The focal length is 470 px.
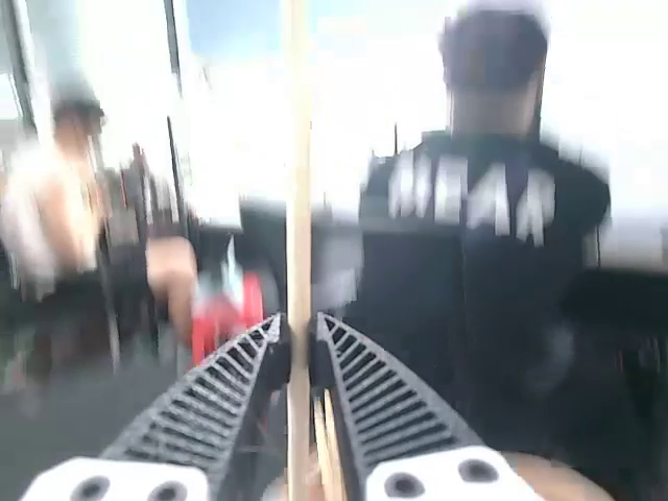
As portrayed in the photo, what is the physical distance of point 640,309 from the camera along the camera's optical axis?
1.30 meters

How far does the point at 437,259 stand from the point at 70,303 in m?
1.46

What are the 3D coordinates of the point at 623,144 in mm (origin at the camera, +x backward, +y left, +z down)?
(-1586, -986, -331)

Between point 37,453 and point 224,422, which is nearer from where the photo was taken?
point 224,422

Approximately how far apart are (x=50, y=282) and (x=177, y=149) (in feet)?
3.09

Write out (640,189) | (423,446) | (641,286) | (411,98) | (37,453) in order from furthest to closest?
(411,98) → (640,189) → (641,286) → (37,453) → (423,446)

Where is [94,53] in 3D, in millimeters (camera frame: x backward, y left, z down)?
(-2018, 990, -807)

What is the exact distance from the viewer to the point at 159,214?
6.901 feet

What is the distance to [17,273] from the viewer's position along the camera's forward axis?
1.57 meters

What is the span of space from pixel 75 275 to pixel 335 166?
117.4 centimetres

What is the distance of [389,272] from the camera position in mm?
707

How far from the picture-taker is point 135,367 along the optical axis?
0.65m

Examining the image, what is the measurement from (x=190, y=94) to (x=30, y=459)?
203.2 centimetres

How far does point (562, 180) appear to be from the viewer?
76.3cm

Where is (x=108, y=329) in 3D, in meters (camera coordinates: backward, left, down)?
(-1.727, 0.798, 0.310)

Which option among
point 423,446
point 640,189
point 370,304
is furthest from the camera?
point 640,189

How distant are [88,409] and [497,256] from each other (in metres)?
0.59

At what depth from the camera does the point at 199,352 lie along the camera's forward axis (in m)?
1.68

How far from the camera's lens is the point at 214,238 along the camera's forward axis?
7.062 ft

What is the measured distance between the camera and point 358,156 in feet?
7.14

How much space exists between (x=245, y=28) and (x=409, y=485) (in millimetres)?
2311

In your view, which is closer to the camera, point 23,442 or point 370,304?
point 23,442

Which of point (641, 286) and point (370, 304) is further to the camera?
point (641, 286)
